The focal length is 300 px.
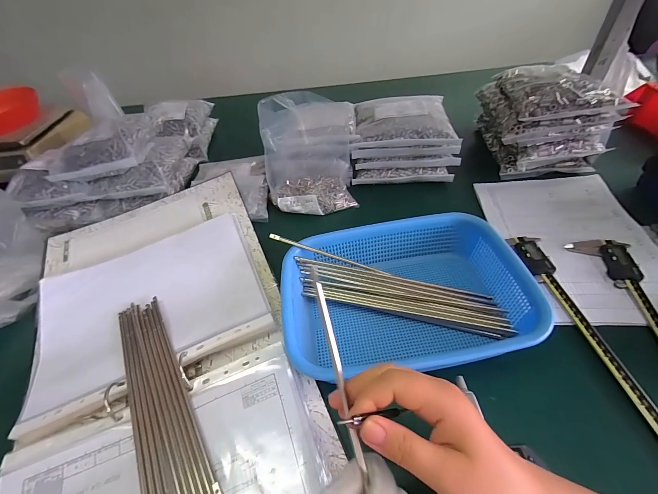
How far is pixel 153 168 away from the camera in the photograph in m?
0.60

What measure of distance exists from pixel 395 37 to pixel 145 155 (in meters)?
0.92

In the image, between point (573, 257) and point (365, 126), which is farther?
point (365, 126)

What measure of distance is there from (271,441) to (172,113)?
2.429 feet

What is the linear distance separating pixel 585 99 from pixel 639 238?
0.22 metres

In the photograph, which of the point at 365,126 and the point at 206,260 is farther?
the point at 365,126

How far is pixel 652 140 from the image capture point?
560mm

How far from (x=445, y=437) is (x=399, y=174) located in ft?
1.59

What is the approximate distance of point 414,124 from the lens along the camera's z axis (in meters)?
0.54

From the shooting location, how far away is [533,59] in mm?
858

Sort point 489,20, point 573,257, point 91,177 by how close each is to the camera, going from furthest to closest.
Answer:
point 489,20
point 91,177
point 573,257

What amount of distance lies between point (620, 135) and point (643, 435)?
1.964 ft

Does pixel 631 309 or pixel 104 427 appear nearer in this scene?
pixel 104 427

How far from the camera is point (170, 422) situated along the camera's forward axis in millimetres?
324

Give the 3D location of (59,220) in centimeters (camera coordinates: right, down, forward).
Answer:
(-54.4, -5.3, 61.0)

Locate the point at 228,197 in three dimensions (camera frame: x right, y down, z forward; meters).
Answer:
(-0.187, -0.092, 0.566)

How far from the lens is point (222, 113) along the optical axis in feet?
2.82

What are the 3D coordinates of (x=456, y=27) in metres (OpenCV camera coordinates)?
(0.397, -0.683, 0.938)

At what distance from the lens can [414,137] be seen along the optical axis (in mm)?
531

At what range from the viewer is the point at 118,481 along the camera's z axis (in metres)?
0.29

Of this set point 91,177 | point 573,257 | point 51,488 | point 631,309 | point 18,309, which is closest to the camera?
point 51,488

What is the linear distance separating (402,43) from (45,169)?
1.08 m

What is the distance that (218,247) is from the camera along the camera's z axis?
1.635ft
